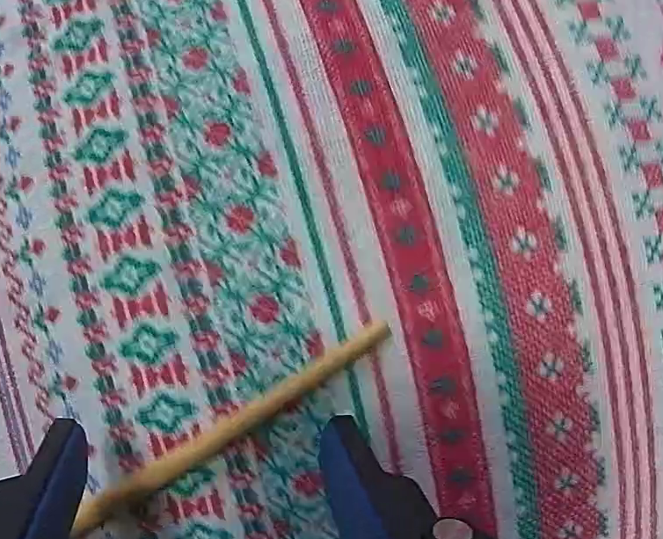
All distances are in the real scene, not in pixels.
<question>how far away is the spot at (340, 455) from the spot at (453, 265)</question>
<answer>~50 millimeters.</answer>
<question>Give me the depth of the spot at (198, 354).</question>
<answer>~129 millimeters.</answer>
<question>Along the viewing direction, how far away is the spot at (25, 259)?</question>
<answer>~132 millimeters.</answer>
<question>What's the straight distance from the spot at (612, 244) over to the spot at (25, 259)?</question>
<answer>~154 millimeters.</answer>
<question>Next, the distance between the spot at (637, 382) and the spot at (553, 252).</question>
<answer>~40 millimeters.</answer>
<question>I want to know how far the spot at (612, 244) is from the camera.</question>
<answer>~121 millimeters.</answer>
